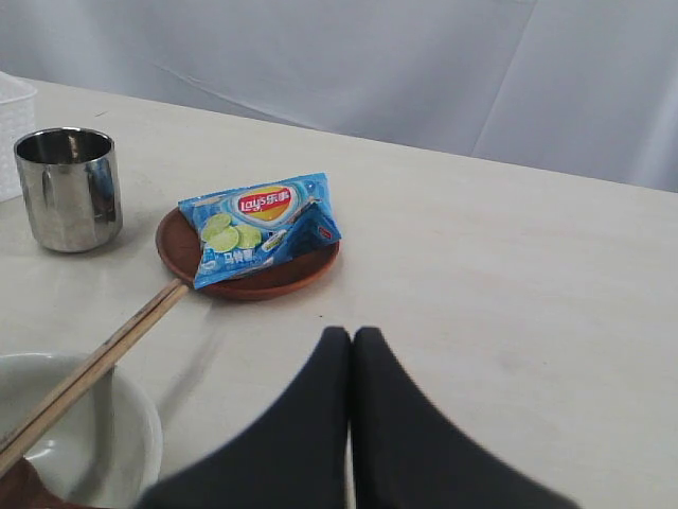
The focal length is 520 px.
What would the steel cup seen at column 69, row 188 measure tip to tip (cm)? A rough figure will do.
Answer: close to 10 cm
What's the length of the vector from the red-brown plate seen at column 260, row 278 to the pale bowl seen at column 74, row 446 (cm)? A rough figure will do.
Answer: Approximately 17 cm.
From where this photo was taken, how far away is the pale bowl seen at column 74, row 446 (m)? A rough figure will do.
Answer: Somewhere near 0.27 m.
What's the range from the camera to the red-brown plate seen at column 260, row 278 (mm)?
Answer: That's 409 mm.
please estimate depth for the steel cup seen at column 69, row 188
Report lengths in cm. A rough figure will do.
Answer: About 38 cm.
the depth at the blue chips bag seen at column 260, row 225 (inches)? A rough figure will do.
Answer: It's roughly 16 in from the lens.
